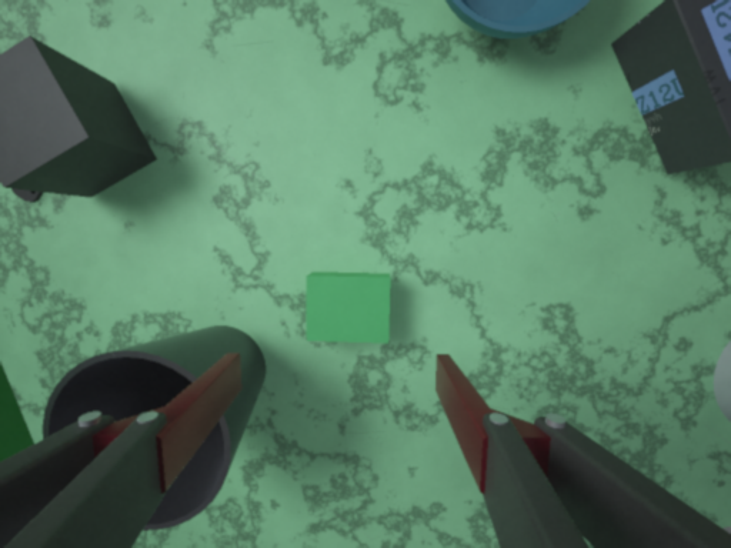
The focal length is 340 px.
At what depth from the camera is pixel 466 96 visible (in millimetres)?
217

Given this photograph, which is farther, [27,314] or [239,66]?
[27,314]

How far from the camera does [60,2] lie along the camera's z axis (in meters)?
0.22

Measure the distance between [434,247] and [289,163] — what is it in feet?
0.37

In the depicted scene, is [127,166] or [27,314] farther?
[27,314]

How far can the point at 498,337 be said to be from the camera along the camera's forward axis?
9.27 inches

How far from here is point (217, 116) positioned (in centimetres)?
22.5

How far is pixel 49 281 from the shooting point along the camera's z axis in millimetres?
244

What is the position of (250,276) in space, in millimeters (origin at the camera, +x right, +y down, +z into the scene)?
(-80, 1, 237)

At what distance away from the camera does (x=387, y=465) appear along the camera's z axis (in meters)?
0.25

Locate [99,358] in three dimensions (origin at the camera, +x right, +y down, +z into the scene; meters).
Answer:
(-0.120, 0.038, 0.153)

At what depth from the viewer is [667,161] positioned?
213 millimetres

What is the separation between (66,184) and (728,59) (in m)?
0.36

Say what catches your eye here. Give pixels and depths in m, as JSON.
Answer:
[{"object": "block", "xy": [349, 307], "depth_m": 0.214}, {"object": "cup", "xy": [157, 387], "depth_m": 0.222}, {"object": "box", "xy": [683, 80], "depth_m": 0.180}]

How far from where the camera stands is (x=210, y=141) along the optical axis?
0.745 ft

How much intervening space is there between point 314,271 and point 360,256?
3.3 centimetres

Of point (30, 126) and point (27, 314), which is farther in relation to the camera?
point (27, 314)

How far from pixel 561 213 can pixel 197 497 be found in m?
0.27
